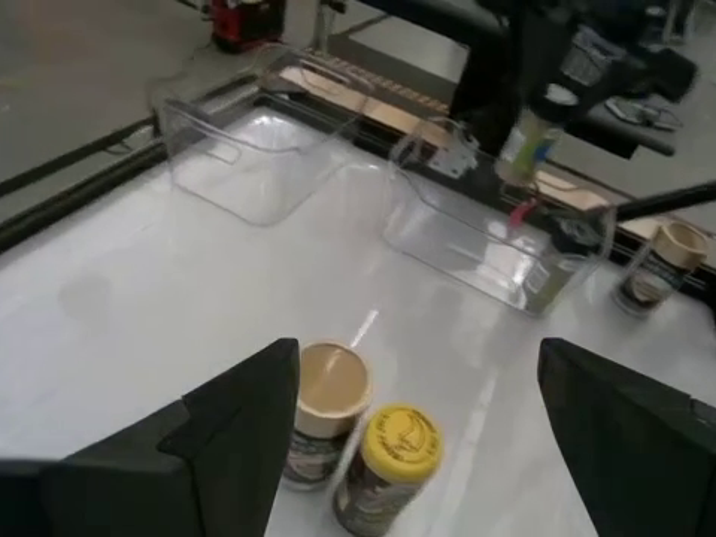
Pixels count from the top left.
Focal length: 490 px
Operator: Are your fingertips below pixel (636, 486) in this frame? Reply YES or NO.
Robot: NO
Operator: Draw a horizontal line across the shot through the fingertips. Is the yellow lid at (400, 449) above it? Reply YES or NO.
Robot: NO
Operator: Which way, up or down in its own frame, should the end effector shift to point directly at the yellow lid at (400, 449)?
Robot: down
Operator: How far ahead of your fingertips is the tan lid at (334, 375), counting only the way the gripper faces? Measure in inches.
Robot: 6.7 in
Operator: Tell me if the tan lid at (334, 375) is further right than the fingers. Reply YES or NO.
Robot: NO
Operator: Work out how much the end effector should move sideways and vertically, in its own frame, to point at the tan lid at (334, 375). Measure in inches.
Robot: 1.5 in to the left / 4.3 in down
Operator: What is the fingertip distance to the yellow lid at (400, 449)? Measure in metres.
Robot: 0.191 m
